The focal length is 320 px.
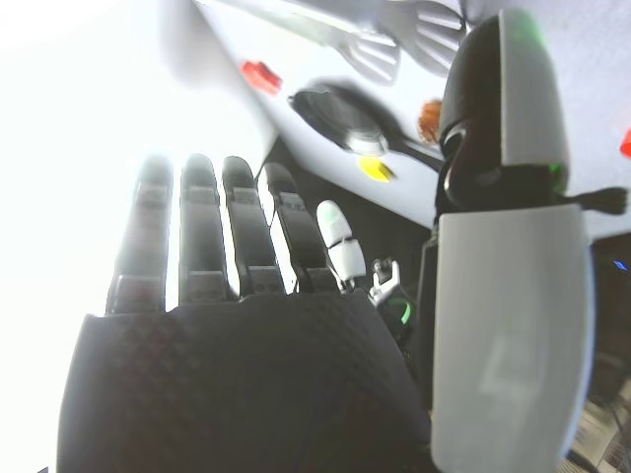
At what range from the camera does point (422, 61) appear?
29.3 cm

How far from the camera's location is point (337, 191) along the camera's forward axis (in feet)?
2.934

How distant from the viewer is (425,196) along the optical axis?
0.616 metres

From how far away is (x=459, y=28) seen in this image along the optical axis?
235 mm

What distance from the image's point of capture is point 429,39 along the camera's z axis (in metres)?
0.263
